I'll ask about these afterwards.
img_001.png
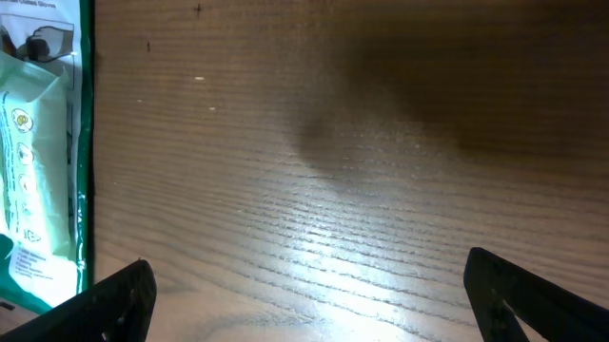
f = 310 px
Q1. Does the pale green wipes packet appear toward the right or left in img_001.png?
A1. Left

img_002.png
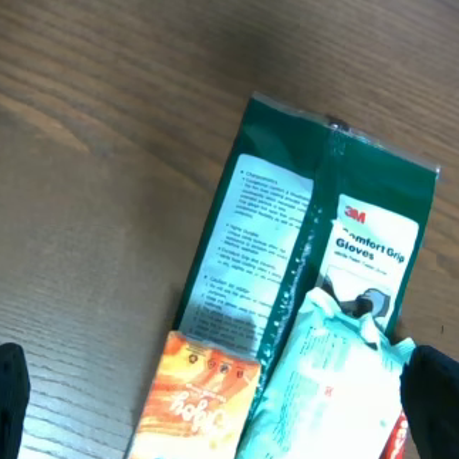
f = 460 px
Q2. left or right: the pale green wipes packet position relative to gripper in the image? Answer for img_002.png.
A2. Right

